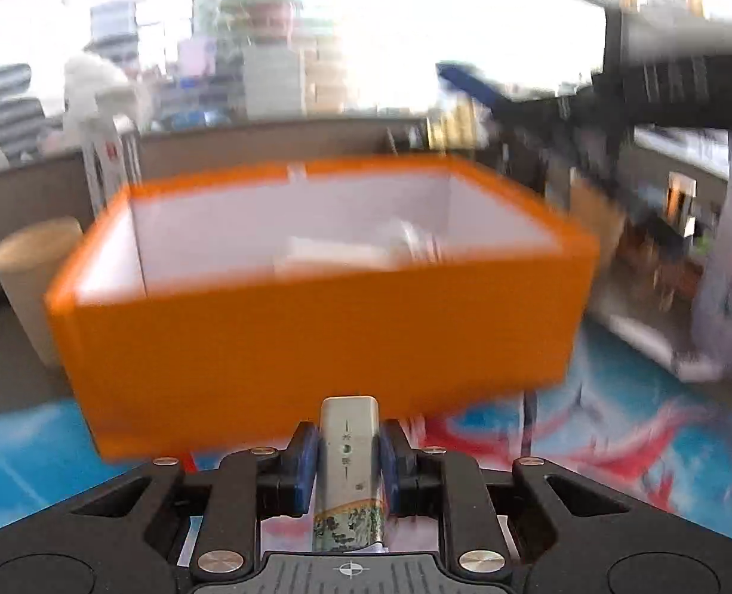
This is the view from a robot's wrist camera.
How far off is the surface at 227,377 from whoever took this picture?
7.6 in
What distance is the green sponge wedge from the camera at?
not in frame
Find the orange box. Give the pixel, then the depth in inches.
316,324, 7.5 in
